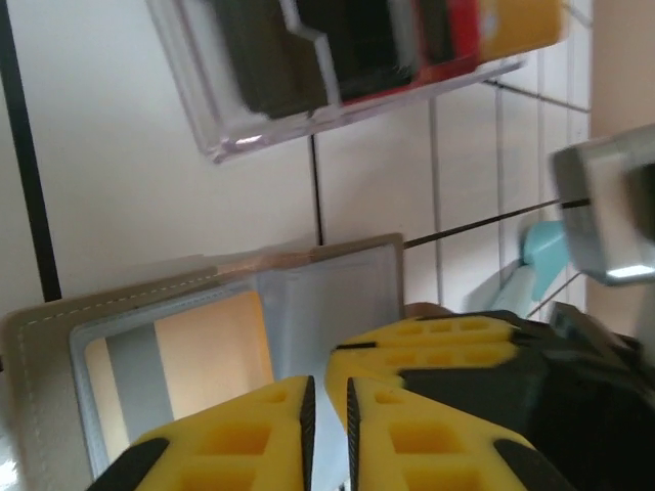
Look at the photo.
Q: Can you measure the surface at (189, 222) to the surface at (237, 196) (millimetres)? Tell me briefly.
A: Somewhere around 21mm.
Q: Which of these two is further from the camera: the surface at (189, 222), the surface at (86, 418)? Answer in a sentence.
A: The surface at (189, 222) is the more distant one.
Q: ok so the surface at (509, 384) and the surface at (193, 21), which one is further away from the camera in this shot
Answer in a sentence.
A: The more distant is the surface at (193, 21).
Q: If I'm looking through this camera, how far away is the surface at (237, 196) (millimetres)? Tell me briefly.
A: Around 144mm.
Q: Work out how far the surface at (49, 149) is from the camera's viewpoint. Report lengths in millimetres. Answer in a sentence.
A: The depth is 103mm.
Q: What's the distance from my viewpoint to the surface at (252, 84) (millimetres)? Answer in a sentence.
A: It's about 131mm away.
